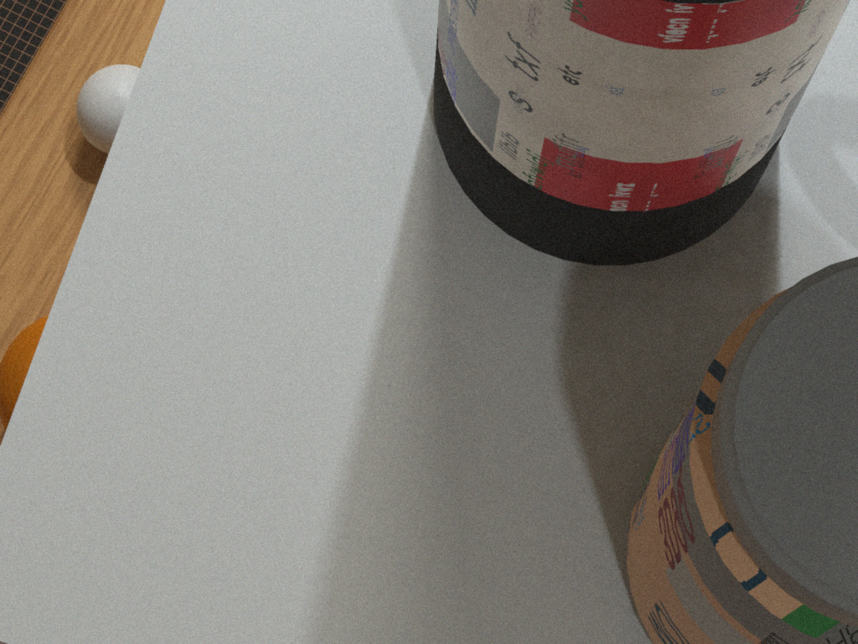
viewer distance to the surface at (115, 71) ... 1.08 meters
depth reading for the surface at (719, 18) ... 0.40 meters
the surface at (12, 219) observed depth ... 1.10 meters
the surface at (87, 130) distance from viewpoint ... 1.08 meters
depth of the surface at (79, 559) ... 0.52 meters
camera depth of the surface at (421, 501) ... 0.52 meters
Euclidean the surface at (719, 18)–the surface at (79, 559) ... 0.20 meters
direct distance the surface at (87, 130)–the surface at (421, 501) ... 0.59 meters
